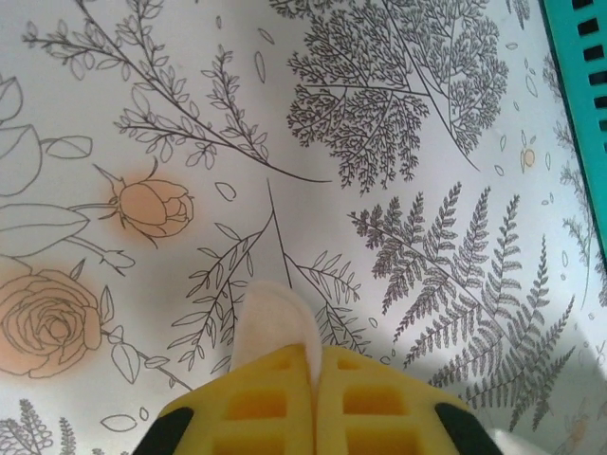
The actual distance between the surface at (469, 65) and the surface at (566, 105) is close to 6.9 centimetres.
From where the picture was taken, the surface at (208, 52) is about 10.4 centimetres away.
The surface at (62, 69) is at a depth of 9.0 centimetres.
The segment joining the surface at (343, 38) and the surface at (455, 30) has a length of 5.3 centimetres.
distance from the surface at (208, 52) to the surface at (64, 333) is roughly 8.5 centimetres
